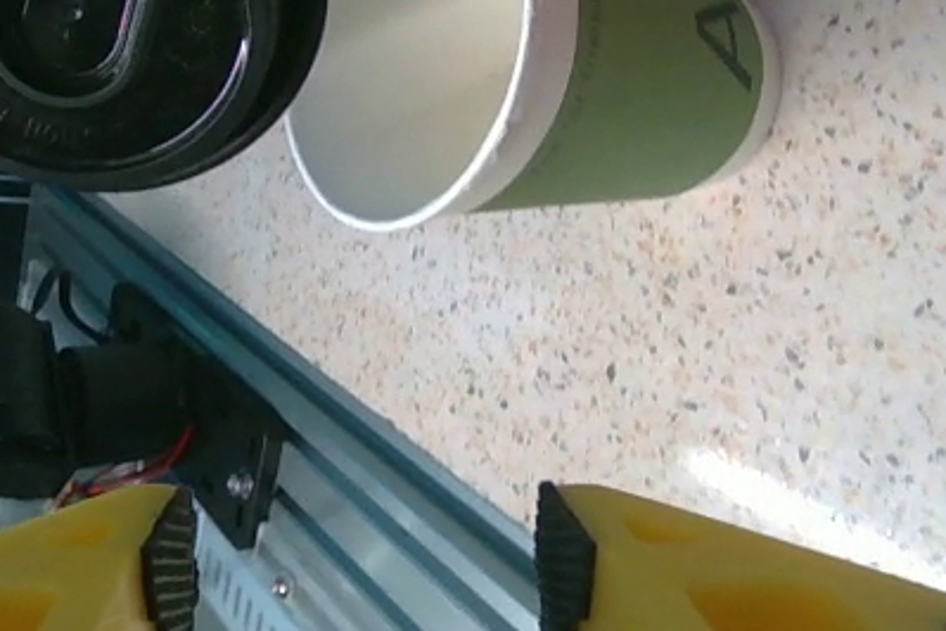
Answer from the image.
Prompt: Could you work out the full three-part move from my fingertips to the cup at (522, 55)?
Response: Right 3.0 cm, up 1.8 cm, forward 9.7 cm

